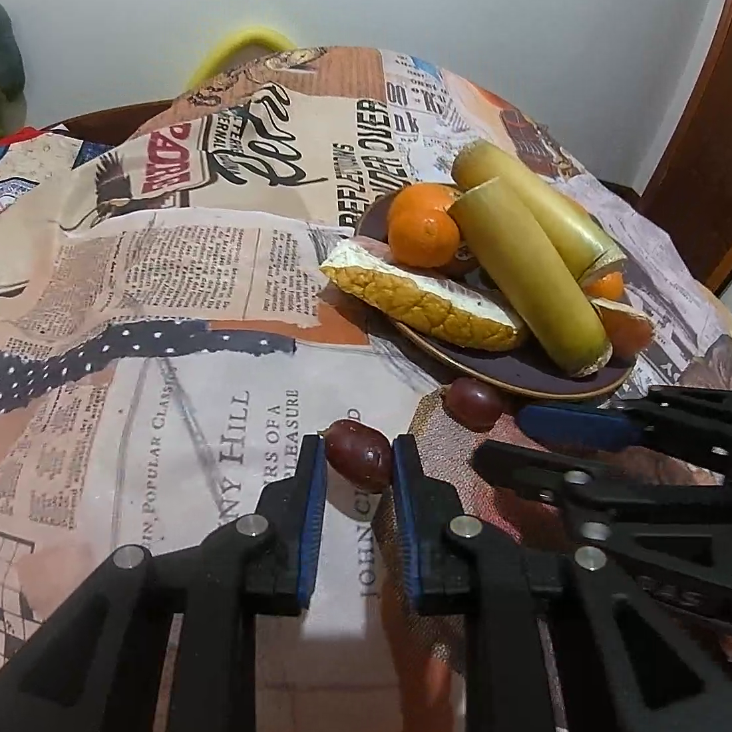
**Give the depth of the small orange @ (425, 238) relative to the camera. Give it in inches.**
7.1 in

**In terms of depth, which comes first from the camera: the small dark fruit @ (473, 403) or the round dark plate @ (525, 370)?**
The small dark fruit

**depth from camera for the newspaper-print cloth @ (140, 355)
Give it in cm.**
15.8 cm

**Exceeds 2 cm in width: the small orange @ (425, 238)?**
Yep

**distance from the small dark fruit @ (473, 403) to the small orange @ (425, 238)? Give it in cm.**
7.6 cm

